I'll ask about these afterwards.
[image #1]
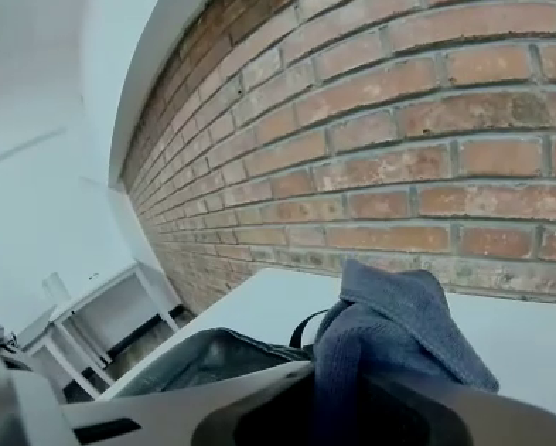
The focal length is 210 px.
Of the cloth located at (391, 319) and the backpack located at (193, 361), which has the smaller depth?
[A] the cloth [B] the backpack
[A] the cloth
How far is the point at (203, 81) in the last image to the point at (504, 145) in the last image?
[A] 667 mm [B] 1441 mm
[A] 667 mm
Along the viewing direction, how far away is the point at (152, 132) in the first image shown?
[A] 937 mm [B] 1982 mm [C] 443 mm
[A] 937 mm
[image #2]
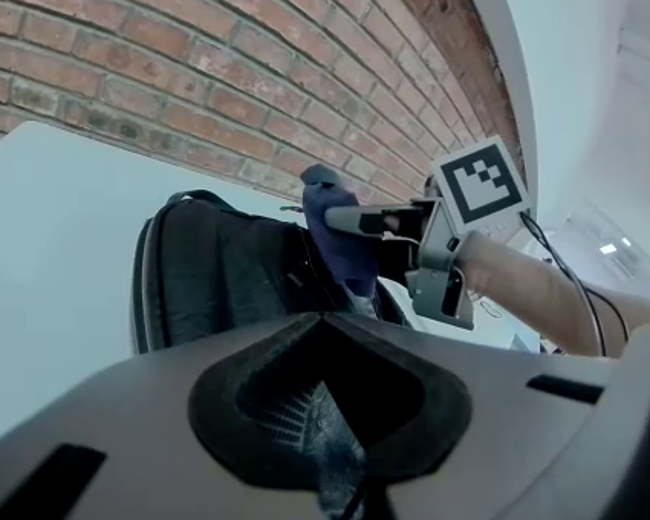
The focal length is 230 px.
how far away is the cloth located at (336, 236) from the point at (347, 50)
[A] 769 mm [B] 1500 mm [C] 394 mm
[C] 394 mm
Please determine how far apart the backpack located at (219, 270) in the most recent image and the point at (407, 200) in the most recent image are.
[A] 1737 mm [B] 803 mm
[B] 803 mm
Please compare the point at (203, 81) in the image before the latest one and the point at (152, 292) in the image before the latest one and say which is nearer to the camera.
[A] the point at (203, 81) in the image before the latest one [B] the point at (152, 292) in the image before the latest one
[A] the point at (203, 81) in the image before the latest one
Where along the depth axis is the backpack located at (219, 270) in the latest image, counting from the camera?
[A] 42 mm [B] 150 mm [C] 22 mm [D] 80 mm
[B] 150 mm
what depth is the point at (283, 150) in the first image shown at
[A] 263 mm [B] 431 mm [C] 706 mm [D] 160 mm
[B] 431 mm
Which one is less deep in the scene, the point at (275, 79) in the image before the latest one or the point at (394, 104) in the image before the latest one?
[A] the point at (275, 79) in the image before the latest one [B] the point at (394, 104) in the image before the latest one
[B] the point at (394, 104) in the image before the latest one
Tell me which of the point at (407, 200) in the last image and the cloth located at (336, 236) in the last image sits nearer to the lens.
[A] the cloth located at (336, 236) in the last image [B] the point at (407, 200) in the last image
[A] the cloth located at (336, 236) in the last image
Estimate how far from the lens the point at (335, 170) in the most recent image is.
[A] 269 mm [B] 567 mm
[B] 567 mm
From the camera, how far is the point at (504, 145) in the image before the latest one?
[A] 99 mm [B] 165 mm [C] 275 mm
[B] 165 mm
